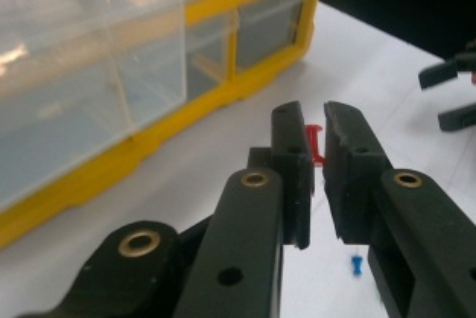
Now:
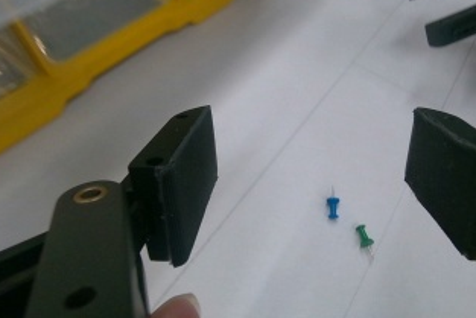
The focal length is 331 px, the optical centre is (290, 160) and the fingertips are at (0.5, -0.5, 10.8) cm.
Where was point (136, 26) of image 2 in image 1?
[198, 102]
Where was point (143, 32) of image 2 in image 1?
[204, 107]
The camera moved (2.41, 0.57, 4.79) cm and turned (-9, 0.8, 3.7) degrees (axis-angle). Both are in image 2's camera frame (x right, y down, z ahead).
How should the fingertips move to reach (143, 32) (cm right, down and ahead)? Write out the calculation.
Match in image 1: (204, 107)
Lens distortion: small
Without the rotation = (204, 107) rotated by (9, -0.8, -3.7) degrees = (191, 58)
Disparity in x = 191 - 143 = 48 px
Pixels from centre = 191 - 290 = -99 px
Depth = (focal length × move right - pixels from centre × move ahead) / disparity = (331 × 2.41 - (-99) × 4.79) / 48 = (797.71 - (-474.21)) / 48 = 1271.92 / 48 = 26.5 cm
Right of the camera = (x - centre x) × depth / focal length = (143 - 290) × 26.5 / 331 = -11.8 cm
Down from the camera = (y - centre y) × depth / focal length = (32 - 160) × 26.5 / 331 = -10.2 cm
Offset = (right, down, depth) - fingertips = (-11.8, -10.2, 26.5) - (0.5, -0.5, 10.8) = (-12.3, -9.7, 15.7) cm
Would closing now pinch that exact spot? no
